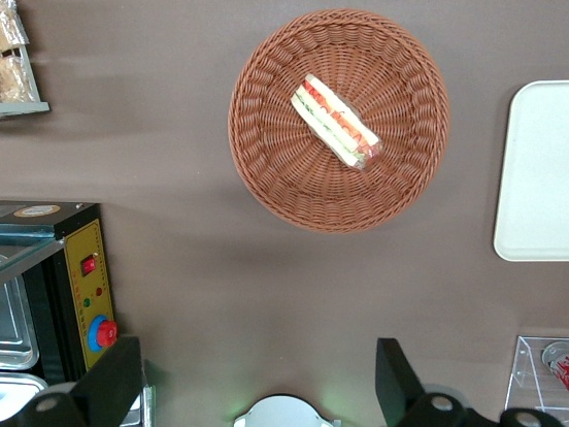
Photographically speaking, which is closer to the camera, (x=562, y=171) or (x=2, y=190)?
(x=562, y=171)

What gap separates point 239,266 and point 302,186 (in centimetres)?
17.6

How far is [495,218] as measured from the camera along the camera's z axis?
0.602 m

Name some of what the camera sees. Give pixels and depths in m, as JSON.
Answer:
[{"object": "basket", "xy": [268, 168], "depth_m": 0.595}, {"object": "sandwich", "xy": [335, 121], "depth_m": 0.493}, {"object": "tray", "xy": [563, 168], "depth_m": 0.571}]

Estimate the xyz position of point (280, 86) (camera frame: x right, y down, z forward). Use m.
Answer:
(-0.005, -0.180, 0.567)

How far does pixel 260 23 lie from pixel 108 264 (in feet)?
1.514

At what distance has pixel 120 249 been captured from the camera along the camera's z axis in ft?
2.223

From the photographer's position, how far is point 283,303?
2.227ft

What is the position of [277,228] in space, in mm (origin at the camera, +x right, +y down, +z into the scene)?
(-10, 24, 640)

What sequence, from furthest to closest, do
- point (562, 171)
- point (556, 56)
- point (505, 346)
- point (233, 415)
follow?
point (233, 415) → point (505, 346) → point (562, 171) → point (556, 56)

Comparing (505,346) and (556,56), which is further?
(505,346)

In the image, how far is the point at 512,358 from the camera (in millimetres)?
669

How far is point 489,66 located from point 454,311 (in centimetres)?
38.2

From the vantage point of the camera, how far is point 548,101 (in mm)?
545

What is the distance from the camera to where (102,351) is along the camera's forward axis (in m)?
0.657

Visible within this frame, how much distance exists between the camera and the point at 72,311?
0.585 metres

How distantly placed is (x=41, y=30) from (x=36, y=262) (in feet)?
1.113

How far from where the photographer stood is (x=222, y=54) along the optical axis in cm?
57.2
